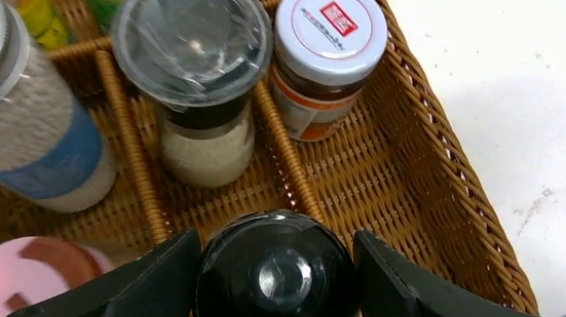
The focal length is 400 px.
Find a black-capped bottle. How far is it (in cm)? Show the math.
Pixel: (274, 298)
Edge pixels: (195, 297), (357, 297)
Span in pixels = 357 − 195 = 162 px
Actual span ≈ 5.2 cm
Depth = focal length × actual span / span in pixels = 400 × 5.2 / 162 = 12.8 cm
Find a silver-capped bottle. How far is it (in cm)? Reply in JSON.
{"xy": [24, 124], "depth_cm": 15.6}
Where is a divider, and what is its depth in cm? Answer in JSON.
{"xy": [288, 155], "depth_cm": 23.6}
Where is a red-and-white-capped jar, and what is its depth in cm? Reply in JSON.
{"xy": [329, 26], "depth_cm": 21.2}
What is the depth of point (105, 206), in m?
0.262
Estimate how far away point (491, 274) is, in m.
0.245
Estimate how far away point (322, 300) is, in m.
0.123
